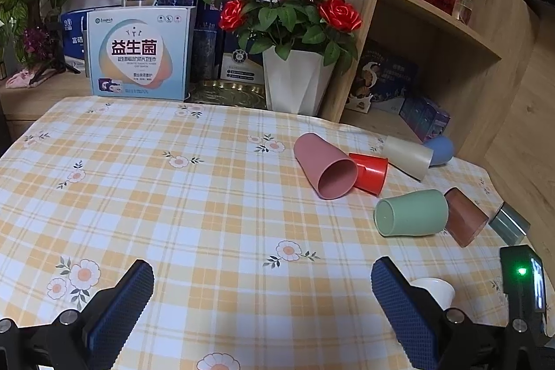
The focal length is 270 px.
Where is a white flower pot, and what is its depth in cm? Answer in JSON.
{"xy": [297, 82], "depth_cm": 53.3}
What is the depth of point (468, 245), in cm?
37.2
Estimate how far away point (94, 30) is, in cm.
48.7
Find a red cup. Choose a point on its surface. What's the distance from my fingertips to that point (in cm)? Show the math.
Where the fingertips would meet: at (260, 252), depth ≈ 13.1 cm
Red cup: at (371, 167), depth ≈ 40.1 cm
Forward = object depth − fingertip depth = 40.1 − 13.1 = 27.0 cm
Right of the fingertips ≈ 17.4 cm
Down from the fingertips ≈ -5.8 cm
Total distance = √(forward² + right² + down²) = √(27.0² + 17.4² + (-5.8)²) = 32.6 cm
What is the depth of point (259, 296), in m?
0.263
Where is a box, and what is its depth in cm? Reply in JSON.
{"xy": [139, 48], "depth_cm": 53.6}
